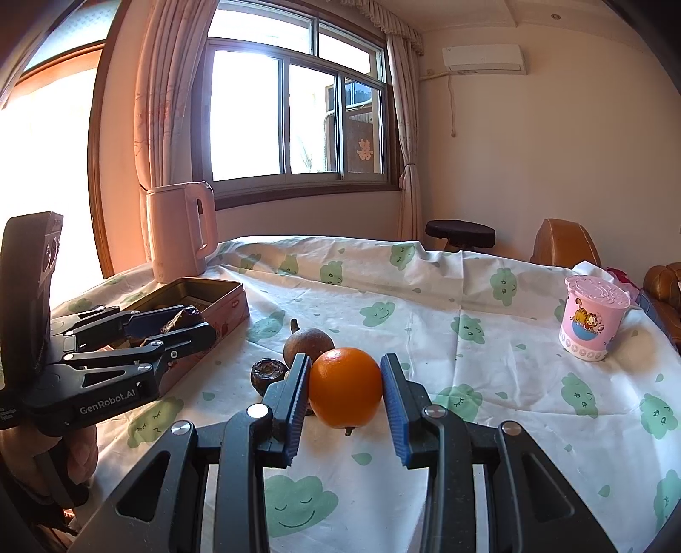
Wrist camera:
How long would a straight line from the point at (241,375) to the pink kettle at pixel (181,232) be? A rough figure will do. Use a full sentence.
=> A string stretched from the point at (241,375) to the pink kettle at pixel (181,232) would measure 40 centimeters.
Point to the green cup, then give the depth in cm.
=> I don't see a green cup.
